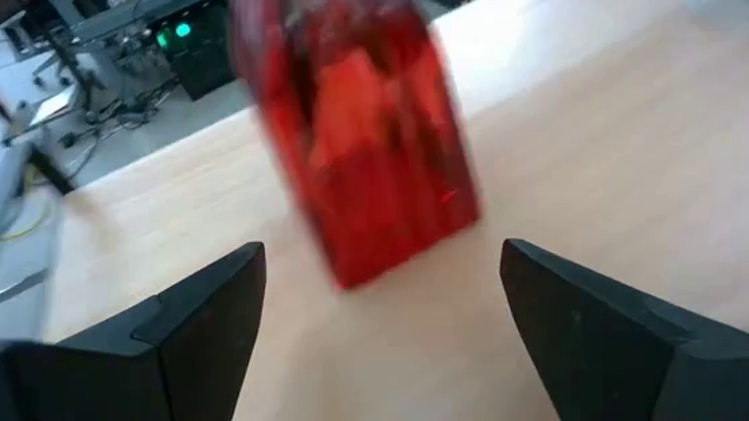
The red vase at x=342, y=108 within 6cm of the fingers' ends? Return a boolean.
True

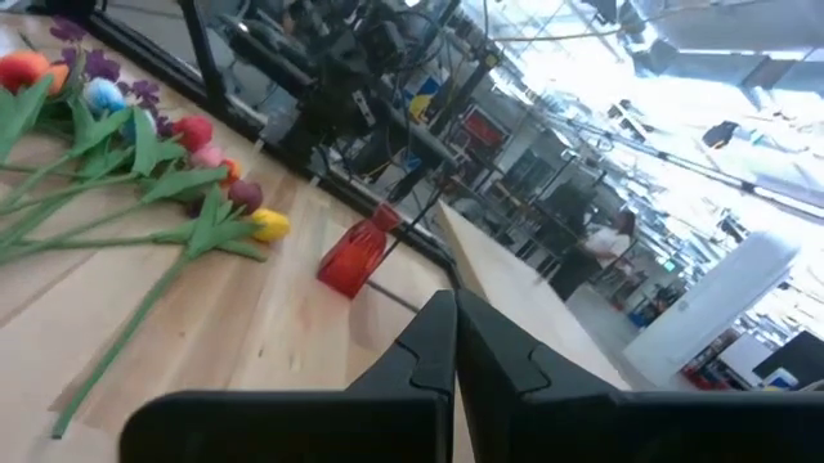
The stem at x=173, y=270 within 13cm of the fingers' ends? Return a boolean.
False

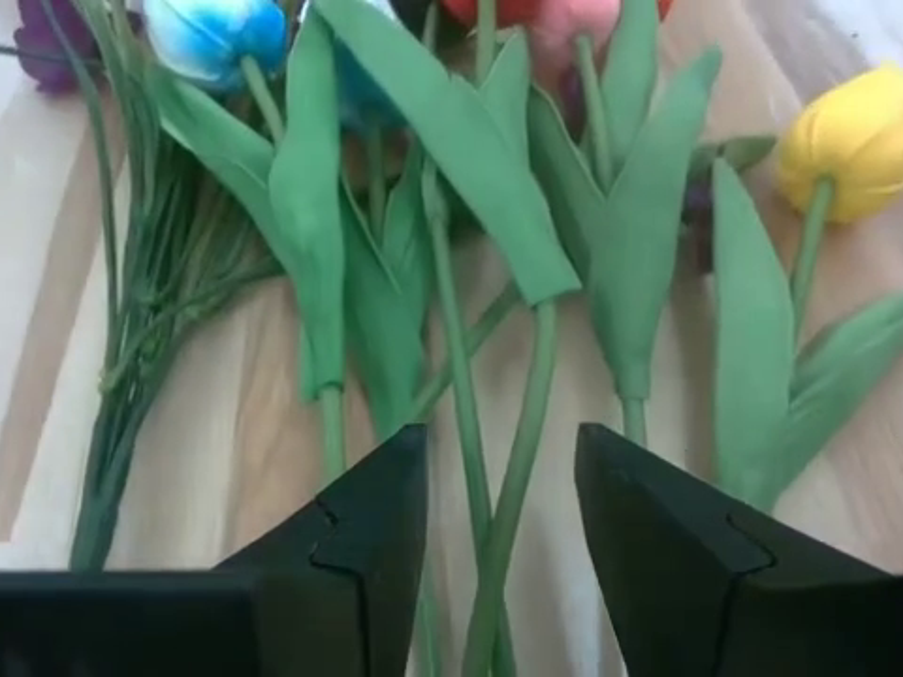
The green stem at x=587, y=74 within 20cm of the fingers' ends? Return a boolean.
True

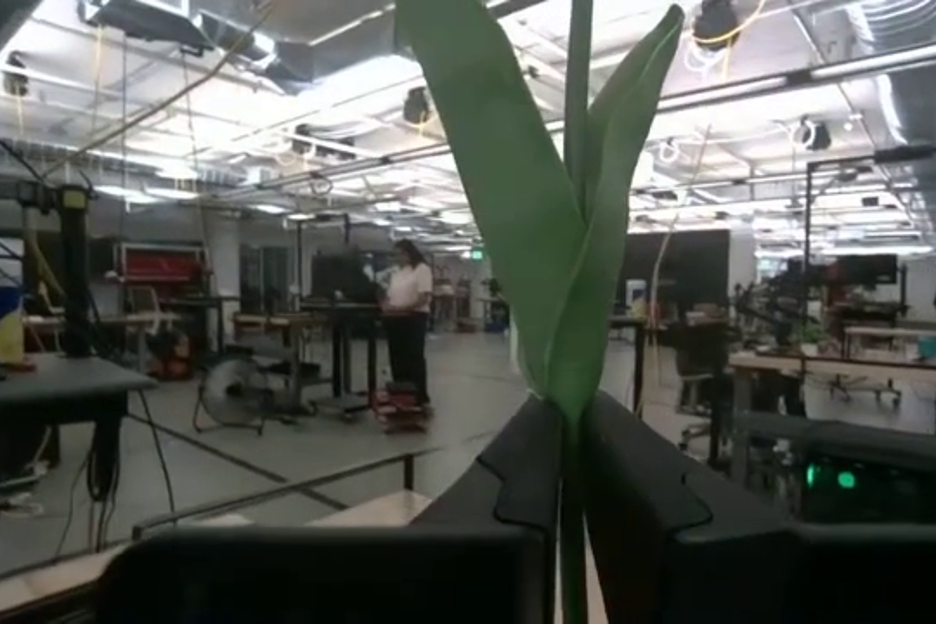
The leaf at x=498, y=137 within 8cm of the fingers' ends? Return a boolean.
True

